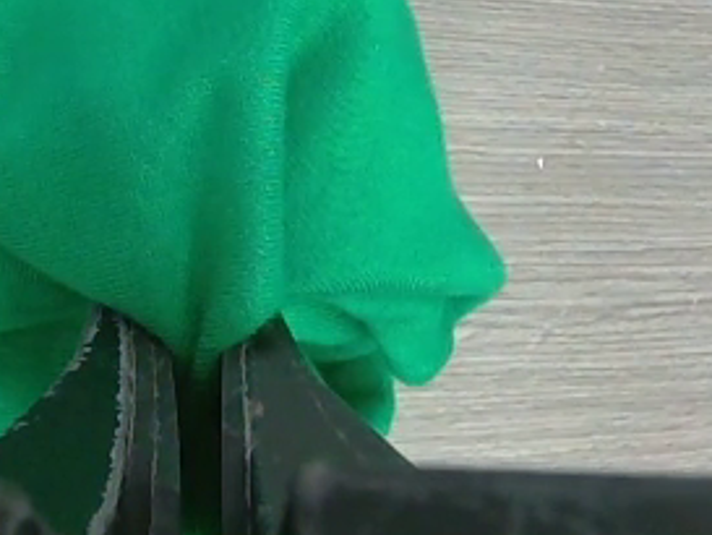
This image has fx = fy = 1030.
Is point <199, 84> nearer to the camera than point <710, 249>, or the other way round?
point <199, 84>
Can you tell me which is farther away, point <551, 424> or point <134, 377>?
point <551, 424>
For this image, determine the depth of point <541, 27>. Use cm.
32.0cm
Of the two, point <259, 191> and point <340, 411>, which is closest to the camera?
point <340, 411>
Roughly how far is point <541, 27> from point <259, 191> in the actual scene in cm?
22.3cm
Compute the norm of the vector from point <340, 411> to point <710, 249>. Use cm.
29.2cm
